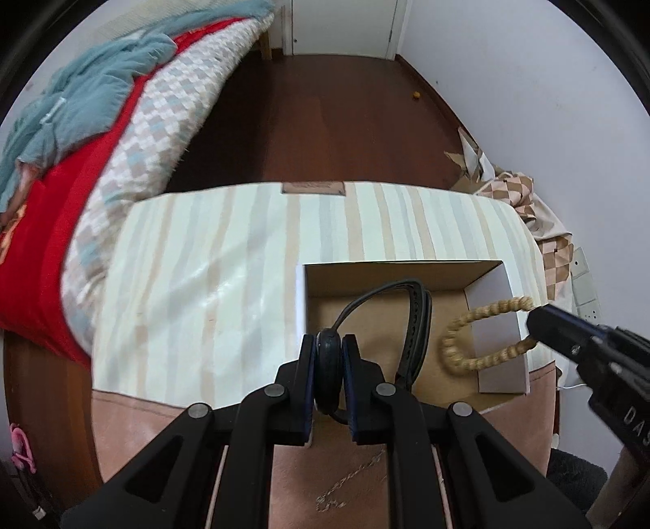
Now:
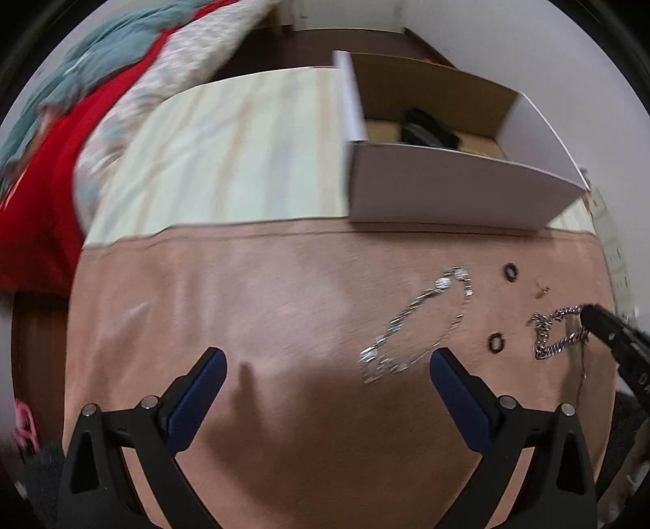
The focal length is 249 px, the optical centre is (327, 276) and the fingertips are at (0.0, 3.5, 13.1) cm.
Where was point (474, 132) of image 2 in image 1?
[442, 289]
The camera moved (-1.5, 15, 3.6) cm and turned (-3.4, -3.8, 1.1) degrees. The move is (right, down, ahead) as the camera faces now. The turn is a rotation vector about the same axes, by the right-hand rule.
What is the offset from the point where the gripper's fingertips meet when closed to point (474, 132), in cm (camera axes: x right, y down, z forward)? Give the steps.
Match in image 1: (442, 289)
Lens distortion: too large to triangulate
Depth ≈ 18.9 cm
Right of the camera ≈ 15.0 cm
Down from the camera ≈ -14.7 cm
From the fingertips = (right, down, depth) − fingertips = (15.0, -14.7, 18.9) − (0.0, 3.5, 13.1) = (15.0, -18.2, 5.8) cm
Between the fingers? no
